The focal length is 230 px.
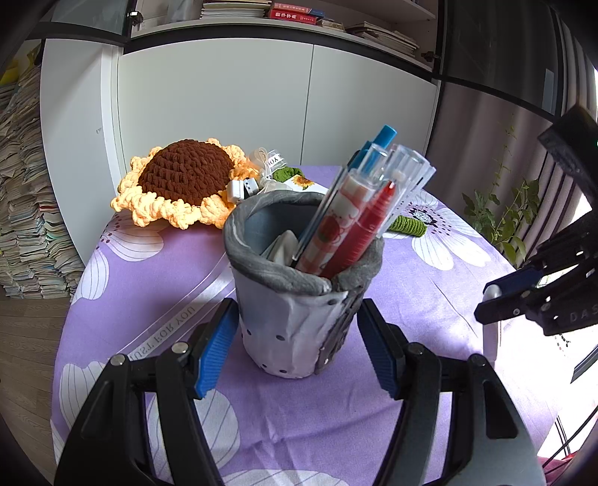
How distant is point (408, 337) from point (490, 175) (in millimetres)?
774

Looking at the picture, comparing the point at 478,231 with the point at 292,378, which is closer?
the point at 292,378

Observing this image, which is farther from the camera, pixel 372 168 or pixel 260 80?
pixel 260 80

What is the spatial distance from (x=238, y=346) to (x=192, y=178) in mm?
187

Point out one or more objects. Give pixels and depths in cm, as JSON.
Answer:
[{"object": "grey fabric pen holder", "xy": [299, 299], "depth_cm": 8.0}, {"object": "white cabinet", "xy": [261, 104], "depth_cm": 52.4}, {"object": "purple flowered tablecloth", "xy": [150, 284], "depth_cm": 18.1}]

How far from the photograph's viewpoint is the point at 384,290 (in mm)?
209

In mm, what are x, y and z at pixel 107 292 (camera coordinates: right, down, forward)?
(-186, 47, 160)

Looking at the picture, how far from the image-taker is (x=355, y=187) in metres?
0.08

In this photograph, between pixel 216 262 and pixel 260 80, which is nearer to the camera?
pixel 216 262

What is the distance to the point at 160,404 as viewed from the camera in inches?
1.79

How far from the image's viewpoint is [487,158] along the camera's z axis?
57.0cm

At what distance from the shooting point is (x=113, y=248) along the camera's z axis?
0.681 ft

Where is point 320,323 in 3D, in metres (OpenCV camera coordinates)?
(0.009, 0.034, 0.093)

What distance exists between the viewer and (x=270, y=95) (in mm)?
514

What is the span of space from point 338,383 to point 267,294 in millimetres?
100

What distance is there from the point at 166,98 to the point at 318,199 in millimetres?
571

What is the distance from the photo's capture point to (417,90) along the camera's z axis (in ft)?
2.00

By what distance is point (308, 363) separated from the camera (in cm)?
11.9
